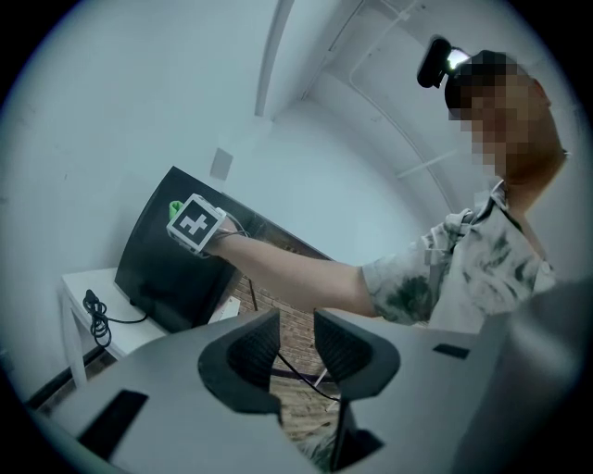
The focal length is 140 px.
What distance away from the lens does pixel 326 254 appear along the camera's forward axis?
130.8cm

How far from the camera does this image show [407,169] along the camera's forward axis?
5.280ft

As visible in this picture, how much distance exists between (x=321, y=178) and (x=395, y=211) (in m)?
1.205

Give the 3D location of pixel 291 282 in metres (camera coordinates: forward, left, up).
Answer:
(0.219, 0.009, -0.072)

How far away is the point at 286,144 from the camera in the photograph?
125.5 centimetres

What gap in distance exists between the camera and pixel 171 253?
0.328m

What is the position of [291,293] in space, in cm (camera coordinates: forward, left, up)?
(22.2, 0.9, -9.1)

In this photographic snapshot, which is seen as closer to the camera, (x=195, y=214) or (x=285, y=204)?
(x=195, y=214)

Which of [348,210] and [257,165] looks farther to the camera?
[348,210]

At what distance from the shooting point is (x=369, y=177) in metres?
1.586

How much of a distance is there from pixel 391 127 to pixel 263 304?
2.499 metres

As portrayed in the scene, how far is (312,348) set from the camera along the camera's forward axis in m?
1.333

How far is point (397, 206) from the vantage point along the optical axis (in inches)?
68.70

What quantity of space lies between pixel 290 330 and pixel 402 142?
2.626 metres

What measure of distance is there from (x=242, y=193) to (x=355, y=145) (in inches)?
61.33

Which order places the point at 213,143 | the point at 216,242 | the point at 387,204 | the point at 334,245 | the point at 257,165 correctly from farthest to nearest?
the point at 387,204 > the point at 334,245 > the point at 257,165 > the point at 213,143 > the point at 216,242

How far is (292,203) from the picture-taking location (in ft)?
4.026
